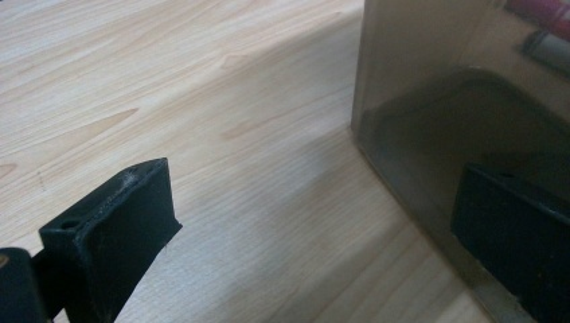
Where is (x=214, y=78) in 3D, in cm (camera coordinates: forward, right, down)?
(20.1, -4.9, -5.7)

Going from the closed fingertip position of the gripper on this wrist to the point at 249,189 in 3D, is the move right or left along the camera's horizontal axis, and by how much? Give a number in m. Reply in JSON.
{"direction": "left", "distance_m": 0.029}

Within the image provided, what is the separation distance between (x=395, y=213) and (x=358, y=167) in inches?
1.23

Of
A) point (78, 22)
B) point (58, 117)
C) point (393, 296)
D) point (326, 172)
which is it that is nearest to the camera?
point (393, 296)

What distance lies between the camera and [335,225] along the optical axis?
145 mm

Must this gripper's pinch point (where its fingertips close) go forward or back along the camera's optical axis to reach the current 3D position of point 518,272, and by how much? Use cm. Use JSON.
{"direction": "back", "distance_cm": 4.3}

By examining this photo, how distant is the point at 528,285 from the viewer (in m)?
0.07

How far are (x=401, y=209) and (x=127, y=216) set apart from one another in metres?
0.13

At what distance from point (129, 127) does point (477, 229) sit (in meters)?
0.18

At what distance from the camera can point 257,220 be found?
0.481ft

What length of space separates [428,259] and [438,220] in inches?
0.78

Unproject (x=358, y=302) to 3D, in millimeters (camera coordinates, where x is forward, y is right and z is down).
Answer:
(126, 32, 61)

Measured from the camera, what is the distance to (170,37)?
227mm

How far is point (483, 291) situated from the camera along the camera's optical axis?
123 mm

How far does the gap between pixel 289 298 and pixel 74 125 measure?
0.17 meters

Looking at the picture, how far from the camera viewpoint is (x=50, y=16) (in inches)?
9.60

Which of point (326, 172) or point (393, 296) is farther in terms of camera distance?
point (326, 172)

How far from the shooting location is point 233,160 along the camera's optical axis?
165 millimetres

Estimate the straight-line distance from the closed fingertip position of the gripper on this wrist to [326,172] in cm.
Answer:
4.9

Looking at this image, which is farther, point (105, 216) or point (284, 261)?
point (284, 261)

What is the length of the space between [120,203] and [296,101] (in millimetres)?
138

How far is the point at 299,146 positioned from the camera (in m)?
0.17

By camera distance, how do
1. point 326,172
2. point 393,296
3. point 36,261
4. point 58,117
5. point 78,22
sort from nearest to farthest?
1. point 36,261
2. point 393,296
3. point 326,172
4. point 58,117
5. point 78,22

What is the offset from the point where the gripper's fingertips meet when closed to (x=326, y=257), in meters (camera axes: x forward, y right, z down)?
(0.023, 0.010, 0.037)

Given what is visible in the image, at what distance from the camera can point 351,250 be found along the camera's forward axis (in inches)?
5.43

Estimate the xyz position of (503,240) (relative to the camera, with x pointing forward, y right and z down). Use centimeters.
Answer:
(7.4, 5.6, 2.0)
